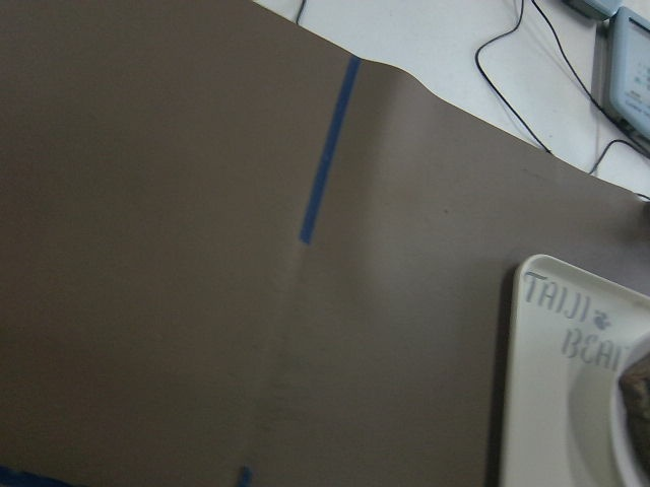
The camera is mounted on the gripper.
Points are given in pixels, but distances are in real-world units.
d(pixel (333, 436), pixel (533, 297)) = 0.237 m
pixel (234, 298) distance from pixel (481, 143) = 0.290 m
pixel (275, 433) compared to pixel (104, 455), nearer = pixel (104, 455)
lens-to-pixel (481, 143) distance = 0.464 m
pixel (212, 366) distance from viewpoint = 0.317 m
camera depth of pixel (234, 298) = 0.332 m
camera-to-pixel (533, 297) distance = 0.448 m
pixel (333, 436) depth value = 0.340 m
